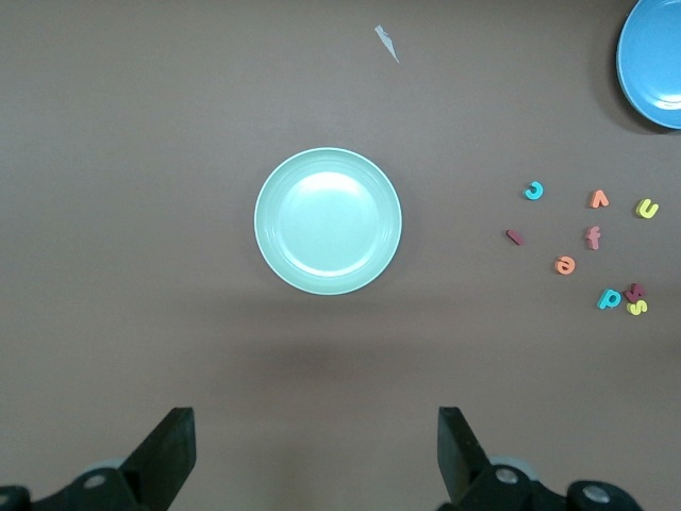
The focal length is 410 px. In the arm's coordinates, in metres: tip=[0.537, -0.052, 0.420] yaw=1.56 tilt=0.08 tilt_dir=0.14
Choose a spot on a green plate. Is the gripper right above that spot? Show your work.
Green plate: at (327, 207)
Spot straight below the gripper: (333, 256)
Offset right in the picture ~ -0.007 m
Offset up in the picture ~ 0.068 m
Picture right, in the arm's axes = (cos(yaw), sin(yaw)) = (cos(1.56), sin(1.56)) = (0.011, 1.000)
Picture up, in the arm's axes = (-sin(yaw), cos(yaw)) = (-1.000, 0.011)
Move = offset right * picture right + offset up * picture up = -0.007 * (0.011, 1.000) + 0.068 * (-1.000, 0.011) = (-0.068, -0.006) m
New position = tip + move = (0.537, -0.052) + (-0.068, -0.006) = (0.469, -0.058) m
Length of the move = sqrt((-0.068)**2 + (-0.006)**2) = 0.068 m
Lined up (within 0.02 m)? 0.068 >= 0.02, so no
